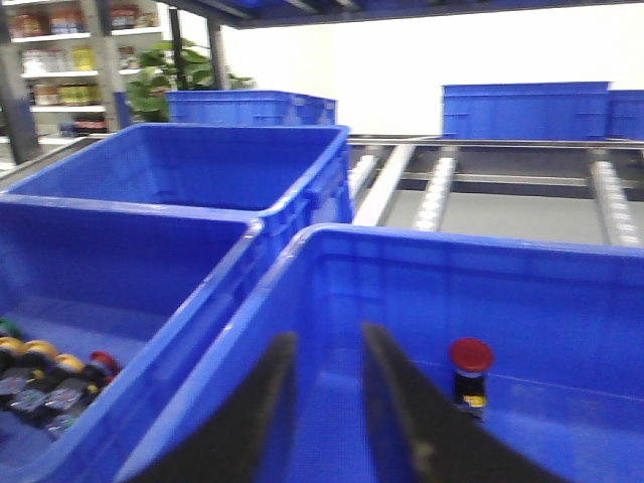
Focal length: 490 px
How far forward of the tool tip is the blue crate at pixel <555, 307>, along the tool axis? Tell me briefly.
Estimated 288 mm.
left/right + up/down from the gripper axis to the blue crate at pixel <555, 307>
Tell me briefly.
It's 208 mm to the right and 148 mm down.
